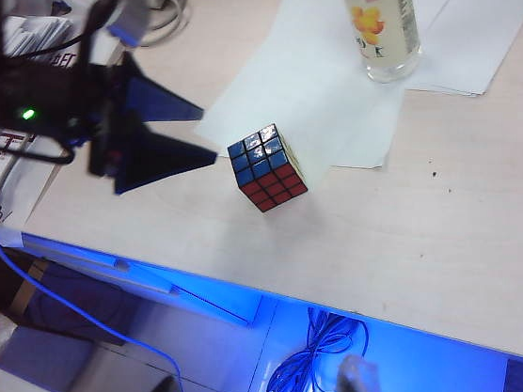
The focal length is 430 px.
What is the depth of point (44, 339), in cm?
122.3
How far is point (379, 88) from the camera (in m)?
0.488
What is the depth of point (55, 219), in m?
0.590
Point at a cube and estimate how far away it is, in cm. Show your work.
Pixel: (267, 172)
Endpoints: (248, 135), (282, 202)
Apparent span = √((282 - 248)² + (202 - 135)²) = 75 px
Real span ≈ 7.9 cm
Depth = focal length × real span / apparent span = 430 × 7.9 / 75 = 45.3 cm
